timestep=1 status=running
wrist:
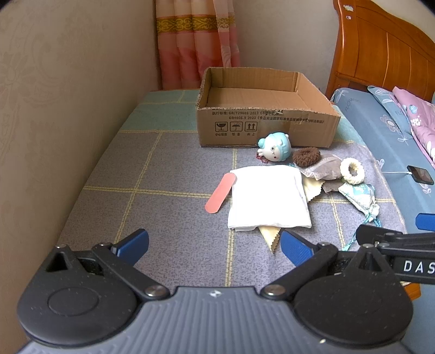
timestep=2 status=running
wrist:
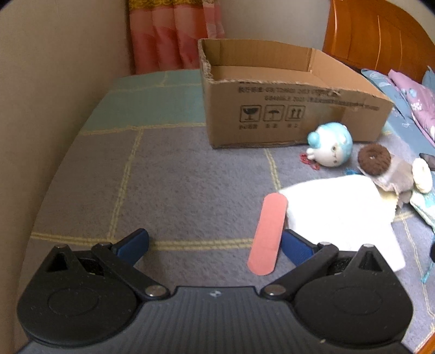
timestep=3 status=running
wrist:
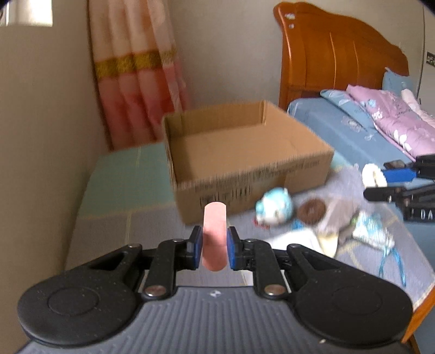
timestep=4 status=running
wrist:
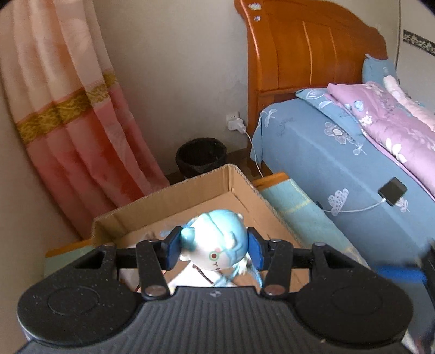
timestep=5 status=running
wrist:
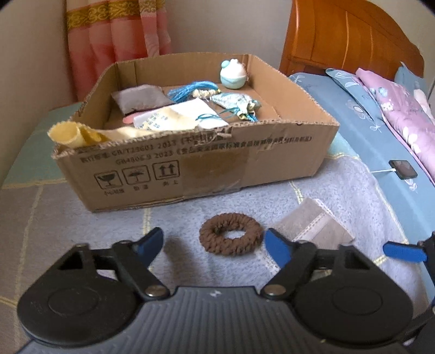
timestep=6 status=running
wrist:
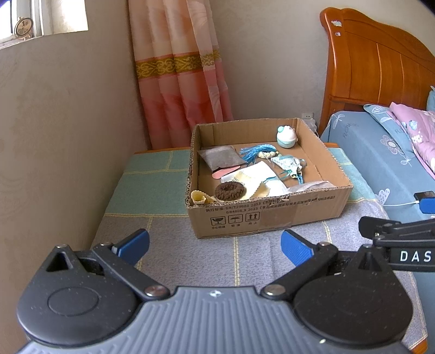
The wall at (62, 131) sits 27 centimeters from the camera.
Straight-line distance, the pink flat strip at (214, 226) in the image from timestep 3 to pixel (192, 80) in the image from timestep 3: 103 centimeters.
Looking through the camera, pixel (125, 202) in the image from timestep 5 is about 17 centimeters away.
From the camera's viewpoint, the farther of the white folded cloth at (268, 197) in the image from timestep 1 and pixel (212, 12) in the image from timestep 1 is pixel (212, 12) in the image from timestep 1.
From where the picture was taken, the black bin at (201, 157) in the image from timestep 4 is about 111 centimeters away.
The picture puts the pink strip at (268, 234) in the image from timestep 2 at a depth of 15 centimeters.
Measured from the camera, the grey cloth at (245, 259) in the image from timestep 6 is 28 centimeters away.
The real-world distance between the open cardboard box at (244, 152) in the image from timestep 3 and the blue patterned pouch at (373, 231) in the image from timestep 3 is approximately 27 centimeters.
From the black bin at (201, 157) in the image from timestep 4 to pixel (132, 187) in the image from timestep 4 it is 54 centimeters.
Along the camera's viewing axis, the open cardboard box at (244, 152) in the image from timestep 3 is 39 centimeters out.
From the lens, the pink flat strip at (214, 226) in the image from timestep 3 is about 16 centimeters away.
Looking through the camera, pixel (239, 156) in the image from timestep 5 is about 16 centimeters away.
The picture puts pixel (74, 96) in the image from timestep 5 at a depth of 48 centimeters.
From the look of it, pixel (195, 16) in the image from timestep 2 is 47 centimeters from the camera.
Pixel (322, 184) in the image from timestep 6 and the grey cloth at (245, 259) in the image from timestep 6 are 18 centimeters apart.
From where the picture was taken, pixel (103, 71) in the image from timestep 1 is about 34 centimeters away.
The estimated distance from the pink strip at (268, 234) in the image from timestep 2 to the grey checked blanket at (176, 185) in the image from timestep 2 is 9 centimeters.
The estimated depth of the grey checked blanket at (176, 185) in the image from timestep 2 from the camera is 18 centimeters.
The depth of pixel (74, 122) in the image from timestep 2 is 25 centimeters.
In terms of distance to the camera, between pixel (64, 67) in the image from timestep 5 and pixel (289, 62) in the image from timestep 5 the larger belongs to pixel (289, 62) in the image from timestep 5.
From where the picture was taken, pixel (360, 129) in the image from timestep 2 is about 21 centimeters away.
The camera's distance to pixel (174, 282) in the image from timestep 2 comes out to 13 centimeters.
